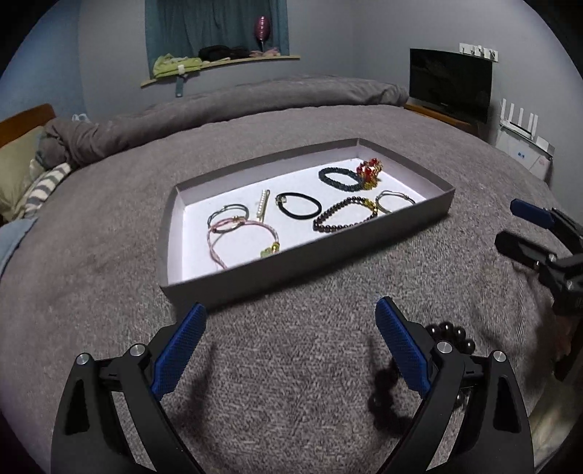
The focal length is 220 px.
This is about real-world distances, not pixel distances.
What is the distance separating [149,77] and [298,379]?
2.49m

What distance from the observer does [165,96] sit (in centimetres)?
158.8

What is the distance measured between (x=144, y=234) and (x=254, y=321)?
0.20 metres

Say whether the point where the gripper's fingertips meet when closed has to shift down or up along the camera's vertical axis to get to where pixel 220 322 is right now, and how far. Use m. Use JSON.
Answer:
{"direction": "down", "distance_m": 0.021}

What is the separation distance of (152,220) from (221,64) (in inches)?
88.51

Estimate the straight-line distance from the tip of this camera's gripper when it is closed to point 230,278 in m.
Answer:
0.04

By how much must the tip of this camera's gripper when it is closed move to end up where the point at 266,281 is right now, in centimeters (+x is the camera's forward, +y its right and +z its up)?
(2.4, -1.8, 0.7)

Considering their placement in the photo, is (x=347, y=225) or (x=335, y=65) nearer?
(x=347, y=225)

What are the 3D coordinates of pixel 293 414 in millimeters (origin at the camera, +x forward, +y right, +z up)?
(99, 1, -97)

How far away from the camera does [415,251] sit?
176 mm

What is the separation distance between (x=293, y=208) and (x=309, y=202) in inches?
0.82

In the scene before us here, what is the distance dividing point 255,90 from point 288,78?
0.59m

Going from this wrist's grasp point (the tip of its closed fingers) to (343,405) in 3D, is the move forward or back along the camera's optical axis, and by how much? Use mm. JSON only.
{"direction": "back", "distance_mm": 29}

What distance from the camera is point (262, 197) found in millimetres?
264

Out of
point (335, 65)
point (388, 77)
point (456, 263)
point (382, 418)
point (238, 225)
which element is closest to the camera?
point (382, 418)

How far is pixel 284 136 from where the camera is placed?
0.48 metres

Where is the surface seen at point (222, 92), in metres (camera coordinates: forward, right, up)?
(0.710, -0.273, 0.583)

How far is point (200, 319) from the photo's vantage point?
103 millimetres

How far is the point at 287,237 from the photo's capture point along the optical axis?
0.690 feet

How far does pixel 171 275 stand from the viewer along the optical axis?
0.16 metres

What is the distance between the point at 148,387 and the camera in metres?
0.05

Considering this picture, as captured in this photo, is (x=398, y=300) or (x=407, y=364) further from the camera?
(x=398, y=300)

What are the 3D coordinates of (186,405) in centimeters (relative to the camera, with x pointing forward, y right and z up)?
(9.7, -6.3, -9.8)

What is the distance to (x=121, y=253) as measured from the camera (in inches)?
8.46

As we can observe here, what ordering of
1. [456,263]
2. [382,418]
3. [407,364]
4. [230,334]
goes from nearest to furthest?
1. [407,364]
2. [382,418]
3. [230,334]
4. [456,263]

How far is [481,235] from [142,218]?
0.43 meters

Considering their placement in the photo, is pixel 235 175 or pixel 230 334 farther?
pixel 235 175
